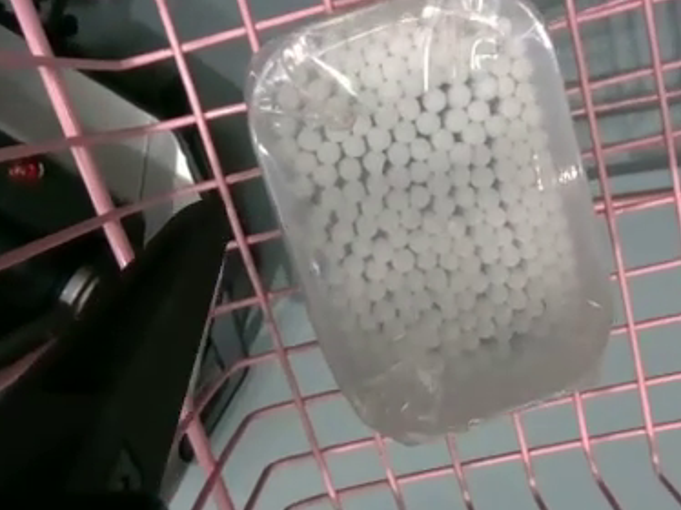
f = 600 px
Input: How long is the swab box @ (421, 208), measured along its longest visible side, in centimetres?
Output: about 9.0 centimetres
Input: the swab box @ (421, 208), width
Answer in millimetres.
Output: about 63 millimetres
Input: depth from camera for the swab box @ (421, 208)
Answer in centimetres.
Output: about 12.3 centimetres
